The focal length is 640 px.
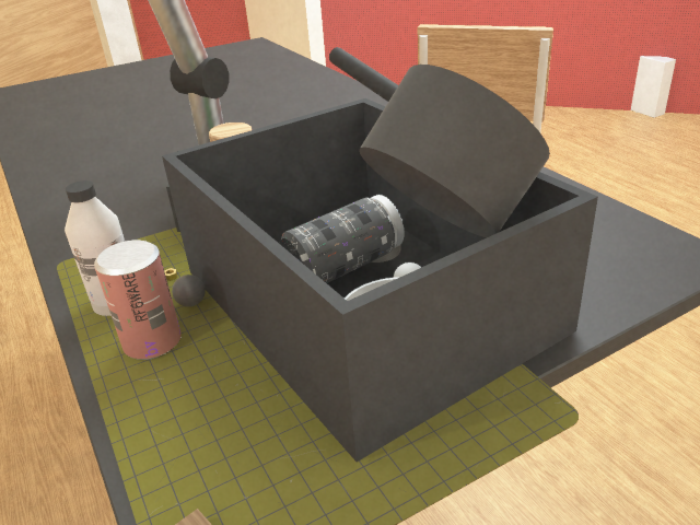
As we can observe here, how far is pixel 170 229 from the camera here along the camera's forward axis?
982 mm

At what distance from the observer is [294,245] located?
2.452ft

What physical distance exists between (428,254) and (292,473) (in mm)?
382

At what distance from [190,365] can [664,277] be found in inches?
22.94

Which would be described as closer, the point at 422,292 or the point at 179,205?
the point at 422,292

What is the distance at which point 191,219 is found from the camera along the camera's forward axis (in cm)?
76.7

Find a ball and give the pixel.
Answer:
(188, 290)

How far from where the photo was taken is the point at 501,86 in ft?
6.75

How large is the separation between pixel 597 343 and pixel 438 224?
257 mm

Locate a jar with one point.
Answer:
[347, 237]

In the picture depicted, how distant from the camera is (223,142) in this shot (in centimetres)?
80.4

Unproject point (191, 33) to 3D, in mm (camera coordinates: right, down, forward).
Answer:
(-242, -351, 989)

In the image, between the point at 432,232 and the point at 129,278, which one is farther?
the point at 432,232

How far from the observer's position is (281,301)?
601 millimetres

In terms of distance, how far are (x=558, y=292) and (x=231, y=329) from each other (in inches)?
14.70

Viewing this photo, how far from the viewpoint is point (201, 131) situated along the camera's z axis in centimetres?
108.6

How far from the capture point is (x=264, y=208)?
34.62 inches

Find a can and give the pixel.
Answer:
[139,299]

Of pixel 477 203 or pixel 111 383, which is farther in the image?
pixel 111 383

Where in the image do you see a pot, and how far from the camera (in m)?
[450,143], 0.573 m

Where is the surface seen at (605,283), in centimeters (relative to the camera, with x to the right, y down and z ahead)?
(31.8, 2.7, 79.0)
